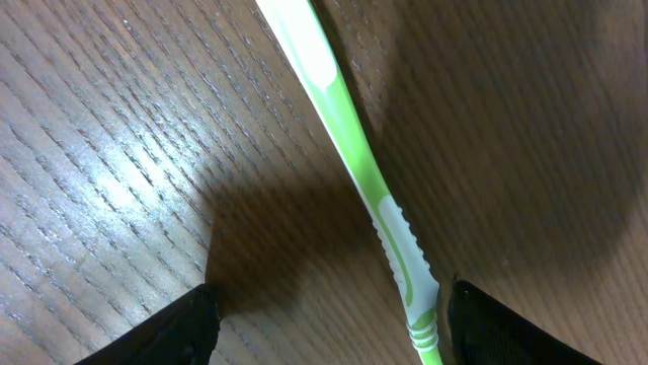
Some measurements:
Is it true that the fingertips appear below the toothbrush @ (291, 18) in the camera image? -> Yes
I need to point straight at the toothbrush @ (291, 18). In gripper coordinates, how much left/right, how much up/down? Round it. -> Left 1 cm, then up 7 cm
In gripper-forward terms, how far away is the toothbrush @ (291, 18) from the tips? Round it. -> About 1 cm
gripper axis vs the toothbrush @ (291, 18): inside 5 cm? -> No
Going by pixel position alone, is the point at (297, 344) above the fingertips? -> No
